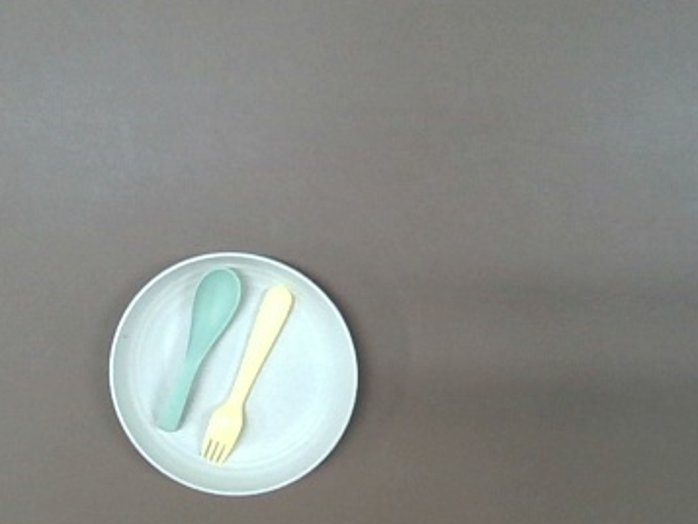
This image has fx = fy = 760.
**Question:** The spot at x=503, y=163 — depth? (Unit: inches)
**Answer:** 24.1 in.

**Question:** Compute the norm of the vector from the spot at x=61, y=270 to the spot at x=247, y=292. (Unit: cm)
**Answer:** 15.4 cm.

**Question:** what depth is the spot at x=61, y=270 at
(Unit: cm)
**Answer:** 60.6 cm.

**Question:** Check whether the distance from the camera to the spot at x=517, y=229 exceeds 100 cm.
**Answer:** Nope.

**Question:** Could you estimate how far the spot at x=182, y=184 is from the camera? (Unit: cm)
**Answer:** 60.4 cm.

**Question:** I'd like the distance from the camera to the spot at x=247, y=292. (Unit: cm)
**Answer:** 60.9 cm.

